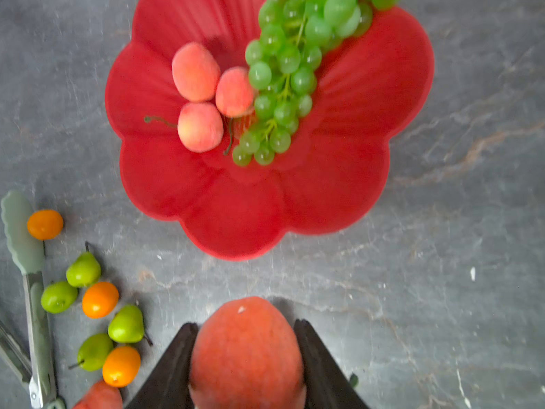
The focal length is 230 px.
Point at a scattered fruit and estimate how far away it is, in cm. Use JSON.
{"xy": [99, 300], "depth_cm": 23.3}
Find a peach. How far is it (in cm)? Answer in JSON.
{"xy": [195, 69], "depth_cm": 19.2}
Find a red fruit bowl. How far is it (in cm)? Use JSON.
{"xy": [234, 207], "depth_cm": 20.7}
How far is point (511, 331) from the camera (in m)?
0.170
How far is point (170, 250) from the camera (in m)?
0.245
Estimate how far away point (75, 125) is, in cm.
28.9
